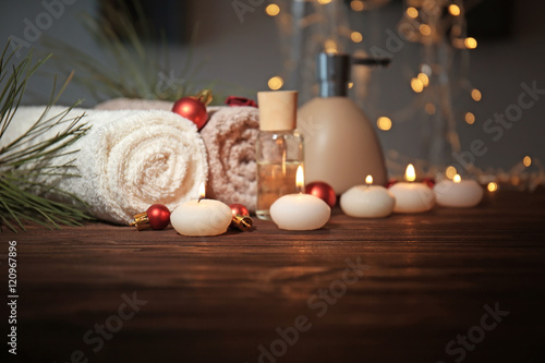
Question: need distance the white oval candle seen at [300, 209] to the surface at [53, 311]
(Unit: millimetres)
Answer: 222 millimetres

Question: need distance the beige pump dispenser bottle seen at [339, 132] to the rolled beige towel seen at [220, 148]
(Unit: millimetres)
Answer: 136 millimetres

Question: need distance the bottle cap seen at [332, 74] to the red christmas ball ornament seen at [194, 108]
(Unit: millimetres)
Answer: 169 millimetres

Question: need distance the surface at [159, 183] to the surface at [111, 295]
(Unit: millimetres)
Answer: 184 millimetres

Question: Distance of the beige pump dispenser bottle seen at [339, 132] from the lens, in millimetres?
Answer: 802 millimetres

Question: Which is closer to the camera if you compare the bottle cap seen at [332, 74] and the white oval candle seen at [300, 209]?
Answer: the white oval candle

Question: I'd like to know which is nearer the camera: the surface at [53, 311] or the rolled beige towel seen at [220, 148].
Answer: the surface at [53, 311]

